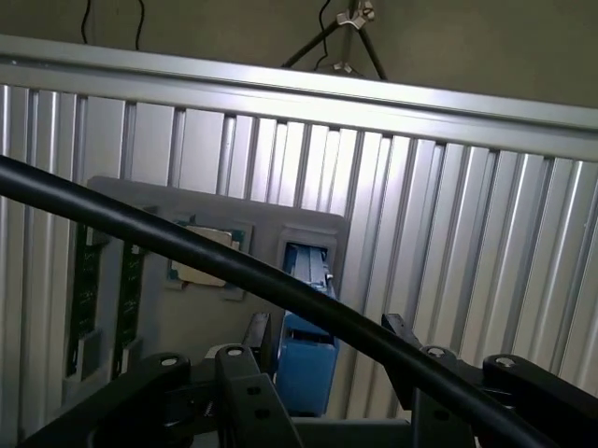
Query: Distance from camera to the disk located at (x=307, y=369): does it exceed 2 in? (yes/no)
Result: Yes
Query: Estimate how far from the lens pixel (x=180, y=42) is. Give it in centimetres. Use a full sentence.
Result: From the lens, pixel (x=180, y=42) is about 110 cm away.
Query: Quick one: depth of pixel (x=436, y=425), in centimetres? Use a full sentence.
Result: Measured from the camera, pixel (x=436, y=425) is 7 cm away.
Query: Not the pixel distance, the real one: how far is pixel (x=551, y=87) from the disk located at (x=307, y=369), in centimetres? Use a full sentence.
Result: The actual distance between pixel (x=551, y=87) and the disk located at (x=307, y=369) is close to 129 cm.
